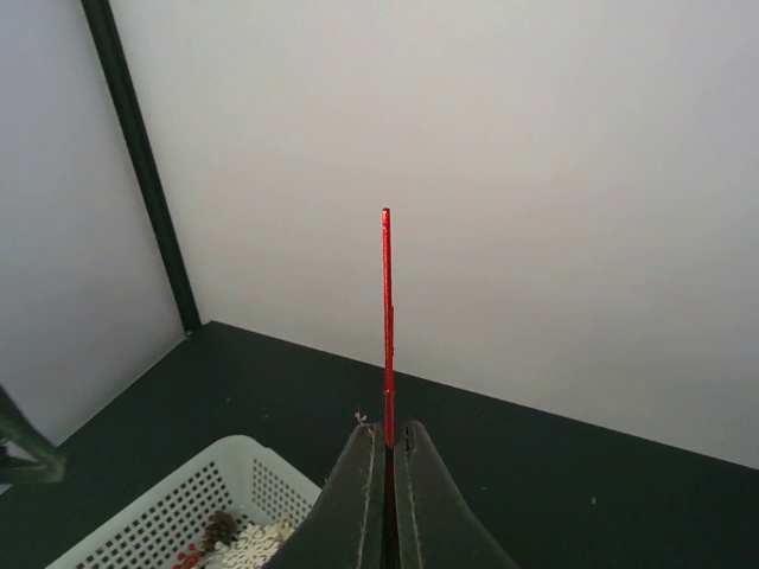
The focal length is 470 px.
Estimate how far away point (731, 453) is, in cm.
68.1
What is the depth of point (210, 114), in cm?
74.1
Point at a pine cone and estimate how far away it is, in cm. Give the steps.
Pixel: (222, 528)
Endpoints: (207, 527), (232, 539)
Size in pixels = √((232 − 207)² + (539 − 527)²) = 28 px
Real size ≈ 3.7 cm
Distance from the camera = focal length × real size / size in pixels = 470 × 3.7 / 28 = 62.1 cm
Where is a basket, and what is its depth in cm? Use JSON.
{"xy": [238, 477], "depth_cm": 63.0}
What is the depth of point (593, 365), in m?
0.697
